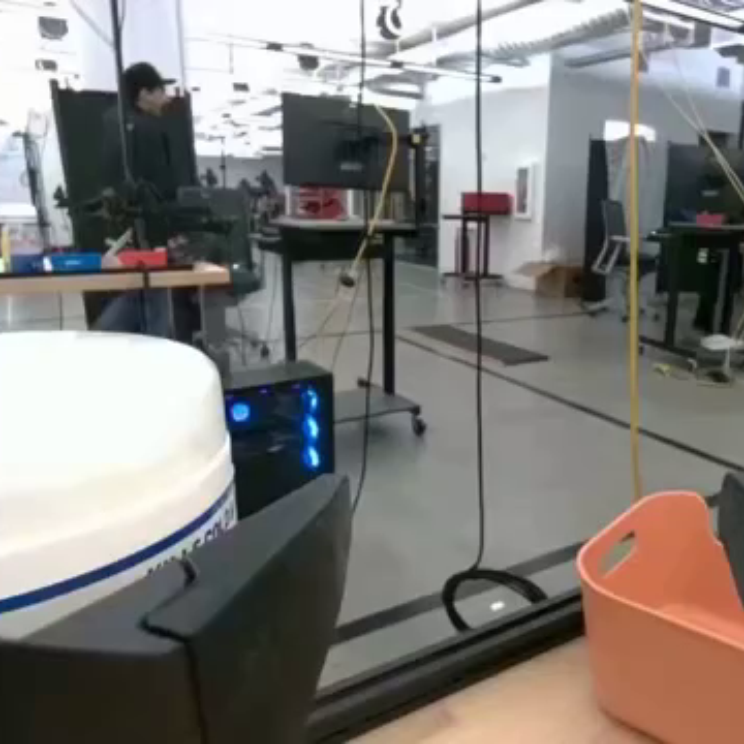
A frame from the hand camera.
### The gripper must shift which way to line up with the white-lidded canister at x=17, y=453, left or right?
Left.

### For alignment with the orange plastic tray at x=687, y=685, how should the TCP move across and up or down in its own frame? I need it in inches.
Right 3.4 inches and down 6.8 inches.

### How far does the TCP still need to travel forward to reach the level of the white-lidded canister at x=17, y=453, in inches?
Approximately 0.8 inches.

